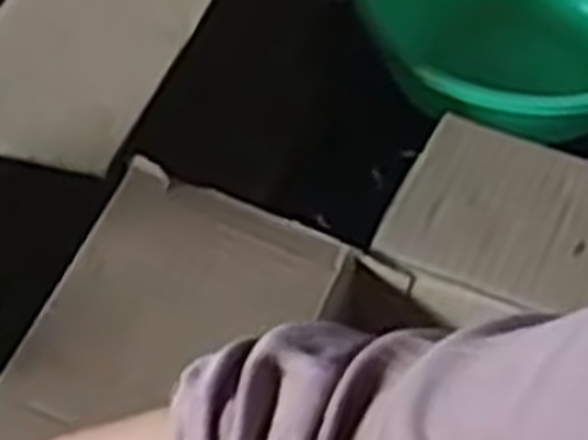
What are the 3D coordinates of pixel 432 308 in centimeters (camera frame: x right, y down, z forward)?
(7.0, 4.5, 63.4)

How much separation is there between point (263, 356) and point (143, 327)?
0.811 feet

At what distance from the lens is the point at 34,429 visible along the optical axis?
533 millimetres

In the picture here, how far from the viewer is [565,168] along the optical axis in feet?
2.26

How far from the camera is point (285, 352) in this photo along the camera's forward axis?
34.4 cm

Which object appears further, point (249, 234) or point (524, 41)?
point (524, 41)

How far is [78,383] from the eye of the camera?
1.811ft

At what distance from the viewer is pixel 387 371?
33.5 cm

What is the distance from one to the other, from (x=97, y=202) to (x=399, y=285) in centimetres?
16.0

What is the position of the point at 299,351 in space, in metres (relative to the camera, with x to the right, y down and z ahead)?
(0.001, 0.036, 0.344)

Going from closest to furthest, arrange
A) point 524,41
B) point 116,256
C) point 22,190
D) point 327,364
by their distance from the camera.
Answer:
point 327,364 → point 116,256 → point 22,190 → point 524,41

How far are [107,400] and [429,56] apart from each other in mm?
438

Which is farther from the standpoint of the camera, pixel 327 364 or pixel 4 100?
pixel 4 100

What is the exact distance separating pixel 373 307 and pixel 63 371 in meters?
0.17

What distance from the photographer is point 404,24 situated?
89.1 cm

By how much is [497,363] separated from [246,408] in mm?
67

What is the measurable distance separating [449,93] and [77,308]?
32.8 cm

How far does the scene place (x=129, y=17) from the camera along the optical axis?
70.6 centimetres

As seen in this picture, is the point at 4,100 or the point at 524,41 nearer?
the point at 4,100

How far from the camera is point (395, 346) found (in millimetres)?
339

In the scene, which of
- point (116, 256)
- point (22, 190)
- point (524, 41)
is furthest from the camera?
point (524, 41)

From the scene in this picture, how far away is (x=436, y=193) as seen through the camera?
26.29 inches

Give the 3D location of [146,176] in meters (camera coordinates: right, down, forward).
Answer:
(-0.074, -0.021, 0.627)
